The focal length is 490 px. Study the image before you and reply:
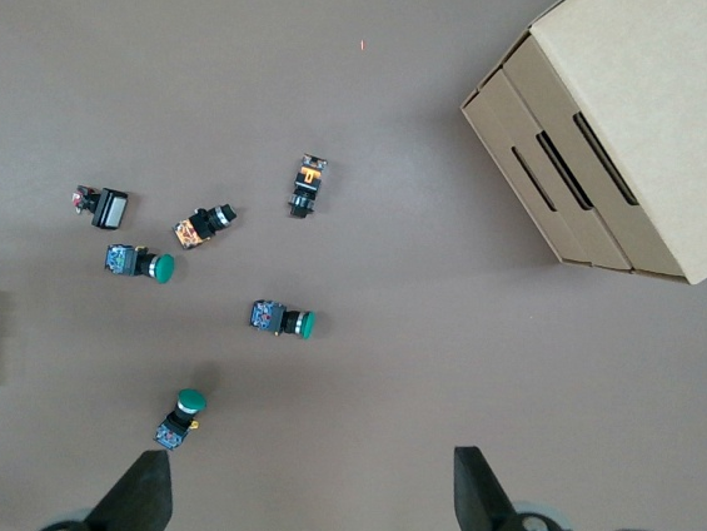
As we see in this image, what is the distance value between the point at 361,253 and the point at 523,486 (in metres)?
0.39

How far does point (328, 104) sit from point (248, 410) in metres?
0.42

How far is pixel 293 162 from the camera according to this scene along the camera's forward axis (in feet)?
2.06

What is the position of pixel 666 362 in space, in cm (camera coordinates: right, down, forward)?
(41.9, 13.0, 64.7)

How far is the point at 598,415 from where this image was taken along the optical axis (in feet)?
2.15

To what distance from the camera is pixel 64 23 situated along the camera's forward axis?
615 millimetres

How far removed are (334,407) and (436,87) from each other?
44.0 cm

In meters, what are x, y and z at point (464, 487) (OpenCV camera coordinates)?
(0.031, 0.062, 0.134)

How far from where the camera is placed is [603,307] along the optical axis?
0.64 m

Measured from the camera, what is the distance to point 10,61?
61.8cm

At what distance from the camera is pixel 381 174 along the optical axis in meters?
0.63

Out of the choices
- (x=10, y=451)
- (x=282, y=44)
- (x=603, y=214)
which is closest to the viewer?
(x=603, y=214)

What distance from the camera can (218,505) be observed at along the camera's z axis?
666 millimetres

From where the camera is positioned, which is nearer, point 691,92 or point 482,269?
point 691,92

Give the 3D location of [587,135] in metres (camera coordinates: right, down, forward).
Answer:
(0.188, -0.104, 0.394)

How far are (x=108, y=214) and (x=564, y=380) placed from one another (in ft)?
2.08

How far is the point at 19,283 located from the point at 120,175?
0.671ft

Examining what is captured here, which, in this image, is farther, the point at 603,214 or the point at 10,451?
the point at 10,451

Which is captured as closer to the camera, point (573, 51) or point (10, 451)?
point (573, 51)

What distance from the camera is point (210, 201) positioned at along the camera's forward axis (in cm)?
63.2

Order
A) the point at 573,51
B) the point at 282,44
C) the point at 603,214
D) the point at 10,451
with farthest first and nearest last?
1. the point at 10,451
2. the point at 282,44
3. the point at 603,214
4. the point at 573,51

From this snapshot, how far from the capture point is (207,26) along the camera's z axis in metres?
0.61

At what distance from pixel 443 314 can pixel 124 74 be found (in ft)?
1.70
